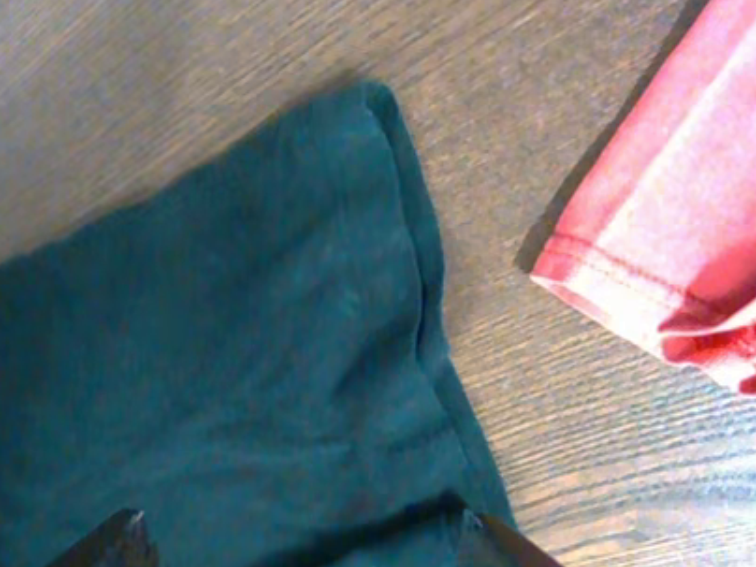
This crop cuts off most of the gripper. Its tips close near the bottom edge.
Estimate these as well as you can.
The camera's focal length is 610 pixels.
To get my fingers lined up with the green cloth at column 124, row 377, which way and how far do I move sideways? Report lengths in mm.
left: 82 millimetres
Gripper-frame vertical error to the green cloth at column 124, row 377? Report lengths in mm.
down: 65 millimetres
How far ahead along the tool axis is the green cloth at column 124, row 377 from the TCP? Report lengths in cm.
16.5 centimetres
